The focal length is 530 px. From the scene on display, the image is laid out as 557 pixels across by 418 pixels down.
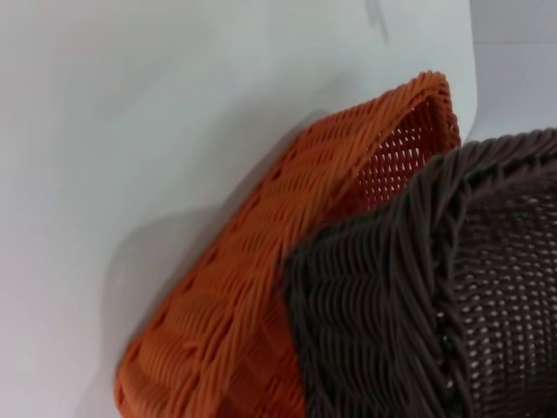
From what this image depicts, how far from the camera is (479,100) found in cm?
73.9

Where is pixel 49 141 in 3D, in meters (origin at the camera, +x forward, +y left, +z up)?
(0.227, 0.101, 0.029)

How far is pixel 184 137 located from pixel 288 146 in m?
0.090

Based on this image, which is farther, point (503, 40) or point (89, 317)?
point (503, 40)

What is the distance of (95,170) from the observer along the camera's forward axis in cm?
24.6

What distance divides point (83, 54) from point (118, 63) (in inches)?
0.69

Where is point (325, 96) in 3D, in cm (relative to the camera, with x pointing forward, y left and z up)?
(38.5, -3.0, 8.3)

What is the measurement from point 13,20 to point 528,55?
63.7 centimetres

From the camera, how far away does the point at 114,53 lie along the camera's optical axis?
0.244 meters

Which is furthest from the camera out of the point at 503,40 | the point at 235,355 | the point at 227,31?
the point at 503,40

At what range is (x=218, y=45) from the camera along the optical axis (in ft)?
0.952

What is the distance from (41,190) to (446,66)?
0.480 m

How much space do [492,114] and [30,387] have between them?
2.215ft

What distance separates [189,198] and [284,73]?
0.351 feet

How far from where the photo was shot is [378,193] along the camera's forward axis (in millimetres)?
418

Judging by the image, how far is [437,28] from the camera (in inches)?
21.23

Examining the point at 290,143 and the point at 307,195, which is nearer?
the point at 307,195

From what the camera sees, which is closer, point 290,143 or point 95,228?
point 95,228

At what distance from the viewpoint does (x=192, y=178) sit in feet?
0.966

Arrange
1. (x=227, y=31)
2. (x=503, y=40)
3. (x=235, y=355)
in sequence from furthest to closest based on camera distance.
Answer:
(x=503, y=40) > (x=227, y=31) > (x=235, y=355)

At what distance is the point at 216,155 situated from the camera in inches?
12.00

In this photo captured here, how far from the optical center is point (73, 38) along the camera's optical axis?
0.229 metres

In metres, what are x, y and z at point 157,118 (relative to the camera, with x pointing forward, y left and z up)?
(0.267, 0.064, 0.046)
